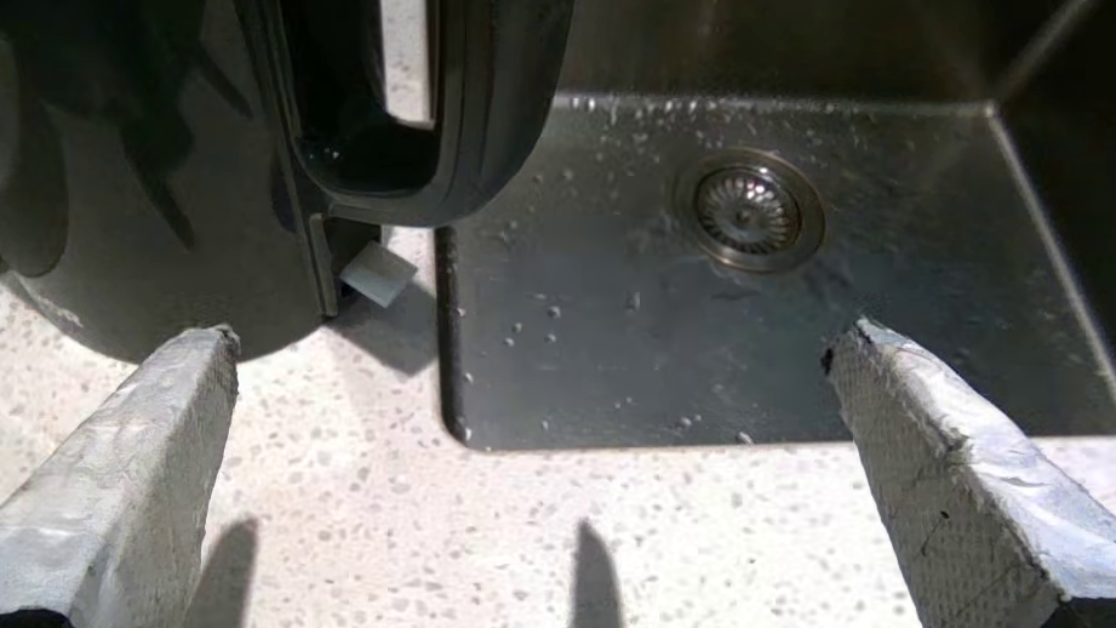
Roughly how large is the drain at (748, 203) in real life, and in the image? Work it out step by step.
Real size ≈ 10.6 cm
Opposite edges: (714, 155), (791, 265)
Size in pixels = √((791 − 714)² + (265 − 155)²) = 134 px
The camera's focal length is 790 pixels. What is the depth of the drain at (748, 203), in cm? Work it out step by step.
Depth = focal length × real size ÷ size in pixels = 790 × 10.6 ÷ 134 = 62.5 cm
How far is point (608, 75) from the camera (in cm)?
59.8
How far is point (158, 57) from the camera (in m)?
0.160
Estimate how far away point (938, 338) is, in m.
0.558
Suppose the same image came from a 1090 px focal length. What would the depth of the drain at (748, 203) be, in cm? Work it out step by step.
Depth = focal length × real size ÷ size in pixels = 1090 × 10.6 ÷ 134 = 86.2 cm
